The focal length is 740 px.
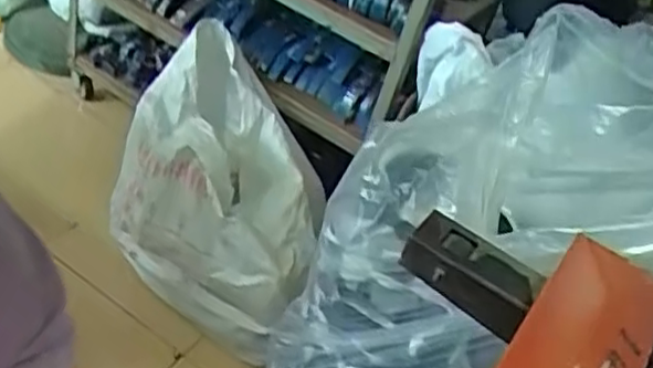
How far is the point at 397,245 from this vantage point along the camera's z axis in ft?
3.080

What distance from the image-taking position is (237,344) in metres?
1.660

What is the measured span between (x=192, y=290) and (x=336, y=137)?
474mm

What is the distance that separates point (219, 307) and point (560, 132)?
3.089 ft

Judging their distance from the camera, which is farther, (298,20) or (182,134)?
(298,20)

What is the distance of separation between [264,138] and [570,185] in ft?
2.781

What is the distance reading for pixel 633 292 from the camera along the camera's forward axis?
0.802 metres

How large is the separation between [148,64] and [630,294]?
1.417m

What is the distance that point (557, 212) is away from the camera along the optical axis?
1.094 metres

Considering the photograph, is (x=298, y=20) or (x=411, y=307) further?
(x=298, y=20)

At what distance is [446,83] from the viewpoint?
4.779ft

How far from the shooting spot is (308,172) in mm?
1797

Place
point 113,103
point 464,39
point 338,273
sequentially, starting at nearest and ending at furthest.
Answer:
1. point 338,273
2. point 464,39
3. point 113,103

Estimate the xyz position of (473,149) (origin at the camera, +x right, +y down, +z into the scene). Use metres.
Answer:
(0.197, -0.046, 0.995)

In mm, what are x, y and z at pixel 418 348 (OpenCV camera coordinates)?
(130, 233, 1049)

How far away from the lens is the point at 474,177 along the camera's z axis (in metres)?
1.030

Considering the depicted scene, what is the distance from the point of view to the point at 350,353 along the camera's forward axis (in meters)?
1.139

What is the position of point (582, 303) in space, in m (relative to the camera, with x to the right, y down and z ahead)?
(0.297, 0.138, 0.859)

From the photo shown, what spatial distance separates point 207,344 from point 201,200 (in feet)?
1.262

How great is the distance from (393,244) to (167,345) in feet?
3.104

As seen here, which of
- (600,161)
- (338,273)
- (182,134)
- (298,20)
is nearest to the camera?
(600,161)

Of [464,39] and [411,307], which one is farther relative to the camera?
[464,39]

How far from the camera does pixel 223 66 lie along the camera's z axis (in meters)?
1.656
